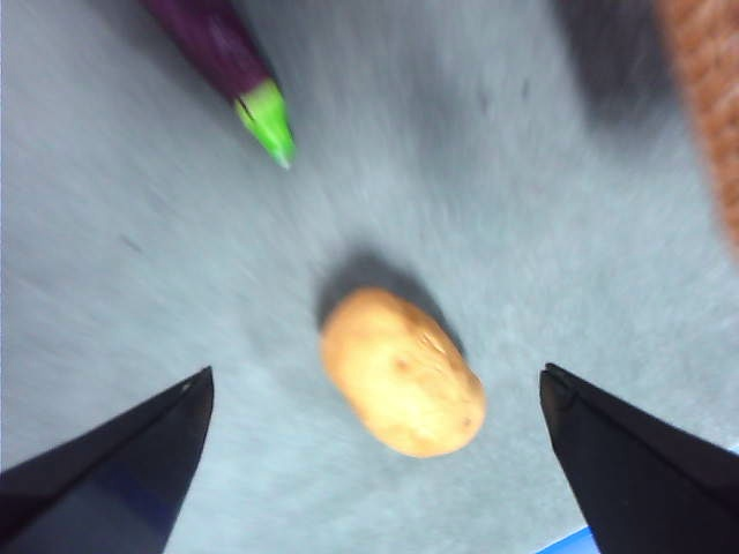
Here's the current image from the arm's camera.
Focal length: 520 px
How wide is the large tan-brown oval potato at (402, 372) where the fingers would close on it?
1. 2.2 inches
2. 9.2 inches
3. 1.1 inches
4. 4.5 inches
1
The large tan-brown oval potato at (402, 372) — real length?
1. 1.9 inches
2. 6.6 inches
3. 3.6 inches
3
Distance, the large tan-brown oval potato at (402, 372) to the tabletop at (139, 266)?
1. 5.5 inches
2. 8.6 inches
1
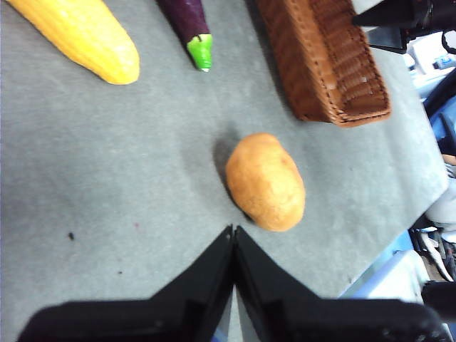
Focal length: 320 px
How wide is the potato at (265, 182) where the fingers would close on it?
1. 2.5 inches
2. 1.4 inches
1
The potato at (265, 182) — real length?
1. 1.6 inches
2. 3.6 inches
2
